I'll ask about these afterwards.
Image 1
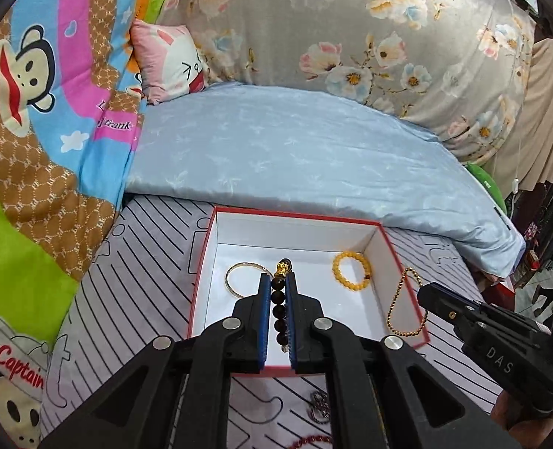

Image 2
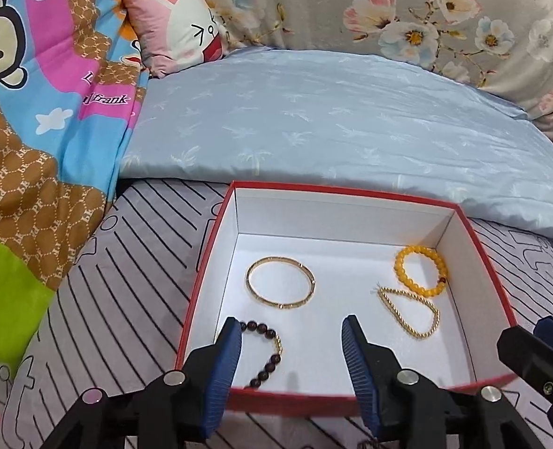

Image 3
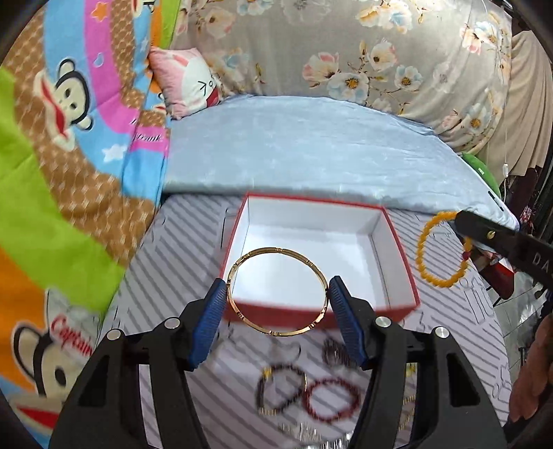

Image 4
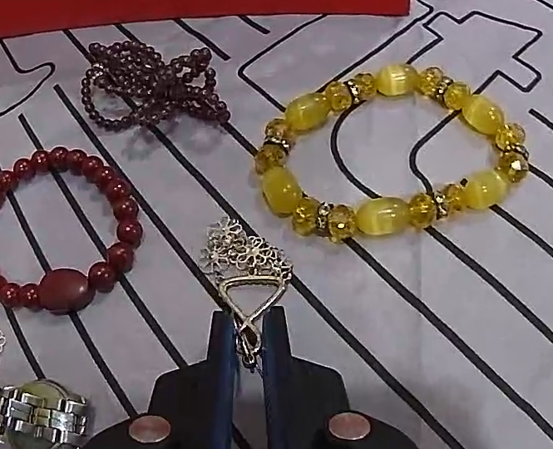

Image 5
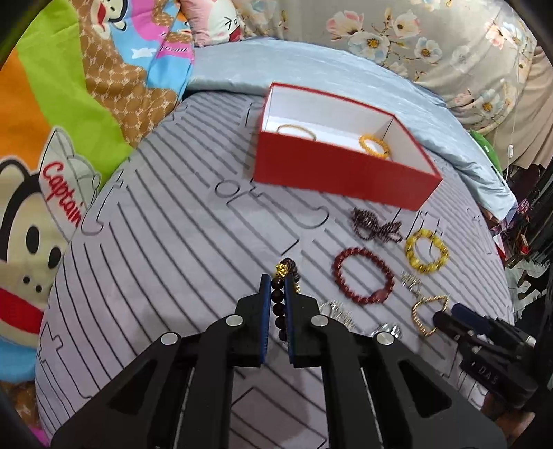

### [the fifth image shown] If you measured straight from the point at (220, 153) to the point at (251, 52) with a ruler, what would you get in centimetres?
about 56.5 cm

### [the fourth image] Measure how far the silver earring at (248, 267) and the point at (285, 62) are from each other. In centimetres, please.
about 7.8 cm

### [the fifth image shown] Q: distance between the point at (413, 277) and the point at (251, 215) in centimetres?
about 18.9 cm

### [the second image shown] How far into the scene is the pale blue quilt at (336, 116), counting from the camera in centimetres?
about 47.1 cm

